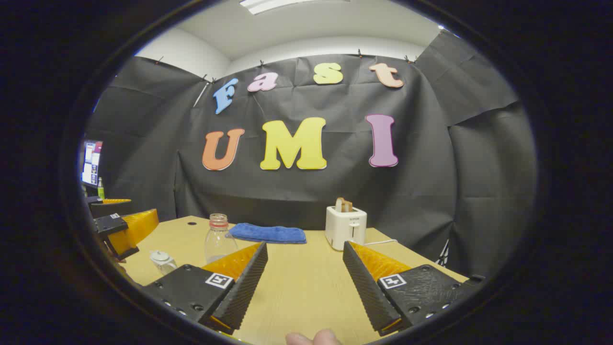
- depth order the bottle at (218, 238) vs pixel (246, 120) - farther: pixel (246, 120)
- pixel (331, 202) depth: 75 cm
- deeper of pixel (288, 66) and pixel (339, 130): pixel (288, 66)
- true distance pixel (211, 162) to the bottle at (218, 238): 88 cm
